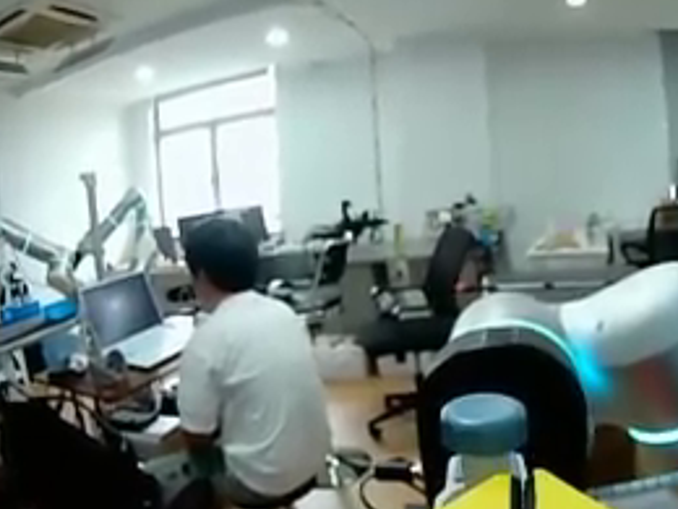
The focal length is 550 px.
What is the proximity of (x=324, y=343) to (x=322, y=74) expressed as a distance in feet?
8.91

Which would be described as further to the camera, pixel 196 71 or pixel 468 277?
pixel 196 71

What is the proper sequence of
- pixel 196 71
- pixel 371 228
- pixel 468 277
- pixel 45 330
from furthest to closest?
pixel 196 71, pixel 371 228, pixel 468 277, pixel 45 330

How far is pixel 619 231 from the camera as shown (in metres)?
4.02

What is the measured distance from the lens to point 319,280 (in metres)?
2.22

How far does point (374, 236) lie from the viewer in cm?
453.5

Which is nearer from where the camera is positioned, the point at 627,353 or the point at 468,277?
the point at 627,353

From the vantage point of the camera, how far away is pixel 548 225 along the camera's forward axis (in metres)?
4.57

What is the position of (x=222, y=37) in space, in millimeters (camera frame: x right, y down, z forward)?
(-1012, -1669, 4121)

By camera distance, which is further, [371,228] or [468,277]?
[371,228]

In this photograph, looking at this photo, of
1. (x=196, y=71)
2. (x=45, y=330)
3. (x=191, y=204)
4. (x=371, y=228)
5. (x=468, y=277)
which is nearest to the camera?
(x=45, y=330)

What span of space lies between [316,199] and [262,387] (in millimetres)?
3872

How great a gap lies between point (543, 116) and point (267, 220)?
2.87 meters

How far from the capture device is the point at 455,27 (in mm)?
4367

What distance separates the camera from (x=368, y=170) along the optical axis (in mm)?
5064

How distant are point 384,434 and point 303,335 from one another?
125.4 cm

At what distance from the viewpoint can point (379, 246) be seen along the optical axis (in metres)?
4.26

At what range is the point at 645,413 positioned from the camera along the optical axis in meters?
0.30

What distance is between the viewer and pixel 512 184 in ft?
15.26

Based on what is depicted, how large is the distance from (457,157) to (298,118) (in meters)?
1.62

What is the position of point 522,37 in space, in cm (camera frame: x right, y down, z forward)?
(154.0, -196.7, 450.4)

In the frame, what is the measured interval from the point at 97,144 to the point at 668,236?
5635 mm

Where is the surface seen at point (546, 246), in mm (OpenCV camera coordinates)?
(1287, -52, 3282)
